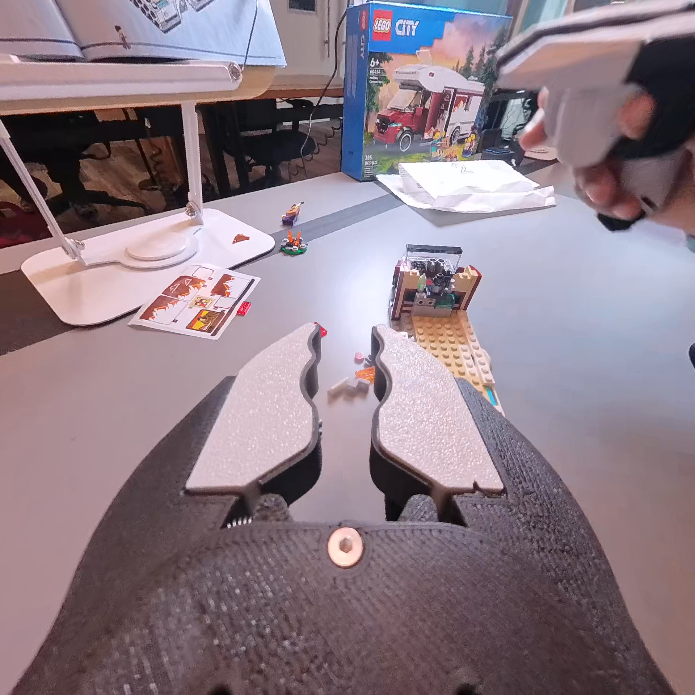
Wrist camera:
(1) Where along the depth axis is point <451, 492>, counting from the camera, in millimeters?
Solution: 63 mm, roughly.
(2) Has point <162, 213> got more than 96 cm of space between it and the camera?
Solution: no
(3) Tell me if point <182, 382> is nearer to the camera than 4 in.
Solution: no
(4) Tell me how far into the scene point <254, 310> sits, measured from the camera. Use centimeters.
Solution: Maybe 27.9 cm.
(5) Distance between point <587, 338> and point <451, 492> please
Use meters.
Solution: Estimated: 0.294 m.
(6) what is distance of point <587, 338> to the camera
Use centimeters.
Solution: It's roughly 27.3 cm from the lens.
